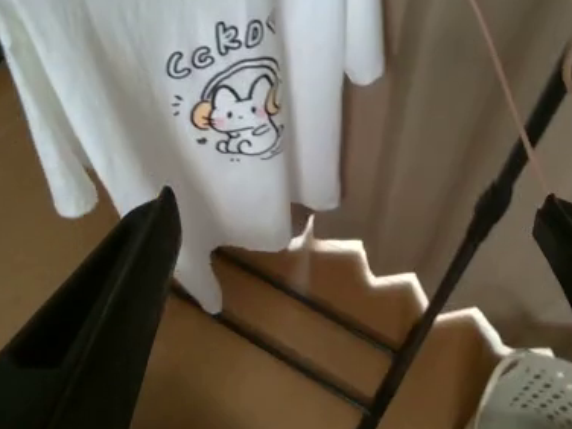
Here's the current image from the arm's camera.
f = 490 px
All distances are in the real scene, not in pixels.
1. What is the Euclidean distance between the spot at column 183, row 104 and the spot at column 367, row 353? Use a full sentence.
The spot at column 183, row 104 and the spot at column 367, row 353 are 2.9ft apart.
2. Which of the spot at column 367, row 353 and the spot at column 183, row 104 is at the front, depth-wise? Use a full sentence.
The spot at column 367, row 353 and the spot at column 183, row 104 differ in depth, and the closer of them is the spot at column 183, row 104.
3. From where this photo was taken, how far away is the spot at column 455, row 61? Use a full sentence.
The spot at column 455, row 61 is at a depth of 2.5ft.
